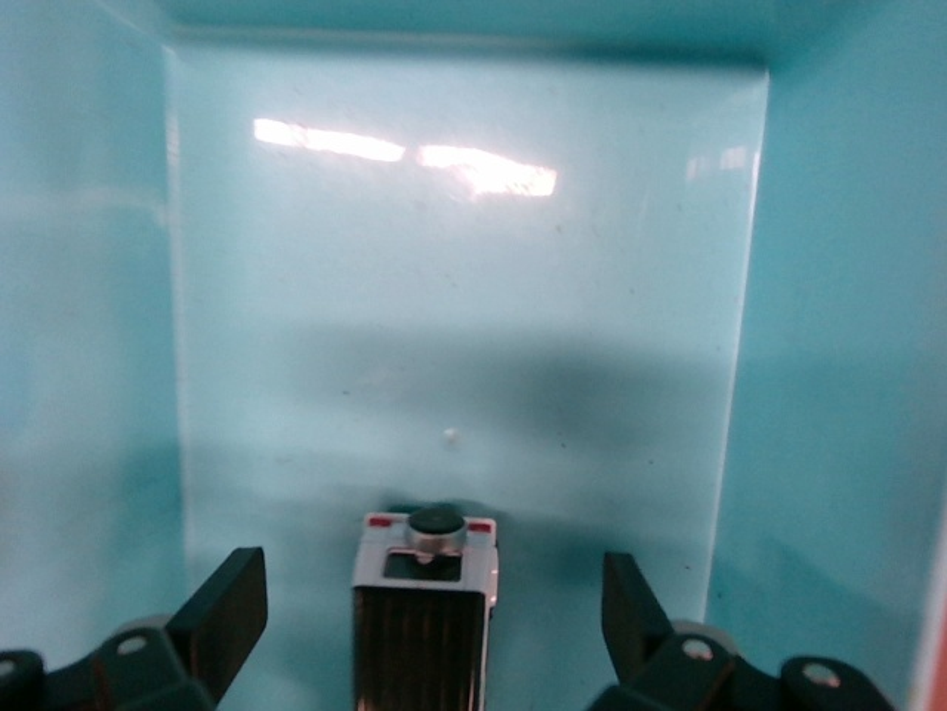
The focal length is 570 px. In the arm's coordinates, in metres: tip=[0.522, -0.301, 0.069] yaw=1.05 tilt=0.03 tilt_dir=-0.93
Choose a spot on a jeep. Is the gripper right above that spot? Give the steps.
Jeep: pixel (426, 611)
Where the gripper would land: (450, 485)
Gap right in the image ~ -0.006 m
Gap up in the image ~ -0.024 m
Image right, in the arm's axes = (cos(yaw), sin(yaw)) = (cos(1.05), sin(1.05)) = (0.498, 0.867)
Image up, in the arm's axes = (-sin(yaw), cos(yaw)) = (-0.867, 0.498)
Move = gap right * image right + gap up * image up = -0.006 * (0.498, 0.867) + (-0.024) * (-0.867, 0.498) = (0.018, -0.017) m
New position = tip + move = (0.522, -0.301) + (0.018, -0.017) = (0.540, -0.318) m
Distance to move = sqrt(0.018**2 + (-0.017)**2) = 0.025 m
Lined up (within 0.02 m)? 0.025 >= 0.02, so no
